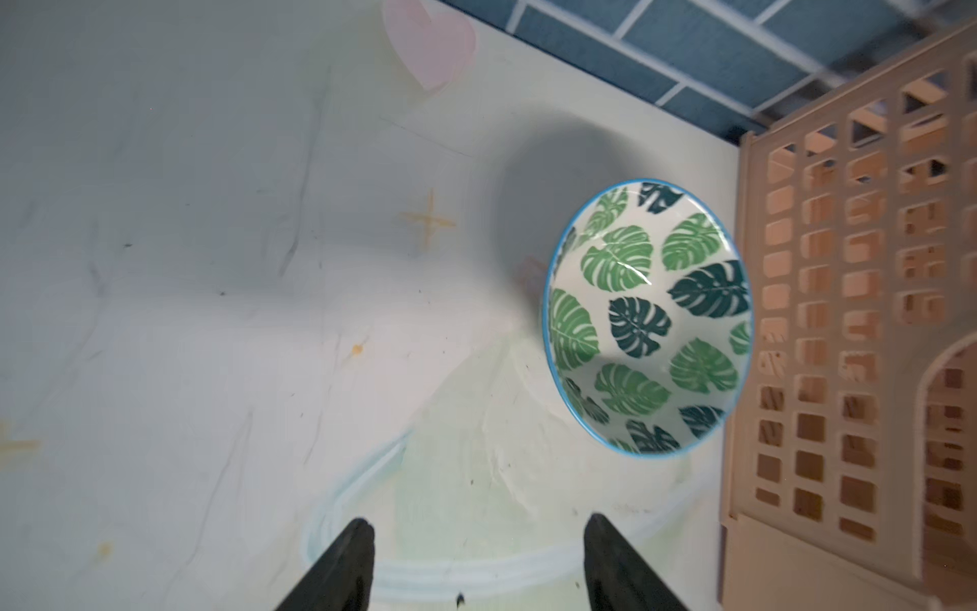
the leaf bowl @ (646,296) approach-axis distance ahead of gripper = 13.1 cm.
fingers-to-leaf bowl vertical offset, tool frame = 0.7 cm up.
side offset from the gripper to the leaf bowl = 10.2 cm right.
